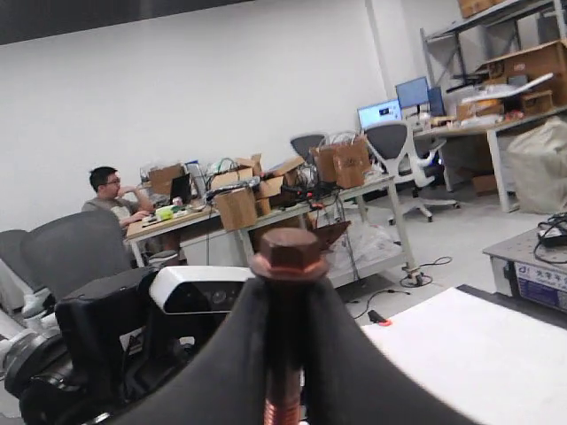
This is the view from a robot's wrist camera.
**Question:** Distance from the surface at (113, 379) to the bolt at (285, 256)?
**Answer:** 0.22 meters.

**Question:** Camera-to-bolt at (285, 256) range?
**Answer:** 0.10 meters.

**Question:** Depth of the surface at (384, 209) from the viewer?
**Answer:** 3.77 meters.

